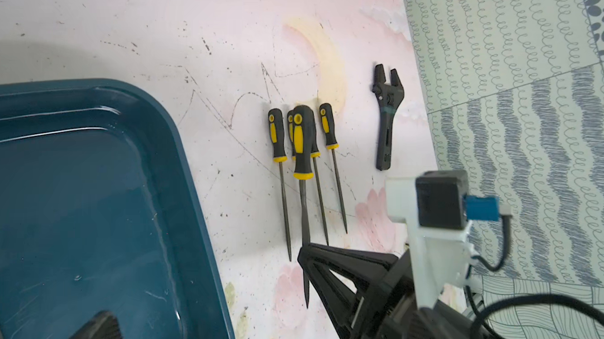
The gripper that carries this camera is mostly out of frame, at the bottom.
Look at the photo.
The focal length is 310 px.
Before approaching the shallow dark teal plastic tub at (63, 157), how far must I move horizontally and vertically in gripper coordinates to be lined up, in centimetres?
Left 16.0 centimetres, down 2.4 centimetres
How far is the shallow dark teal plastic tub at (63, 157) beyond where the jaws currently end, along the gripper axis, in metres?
0.154 metres
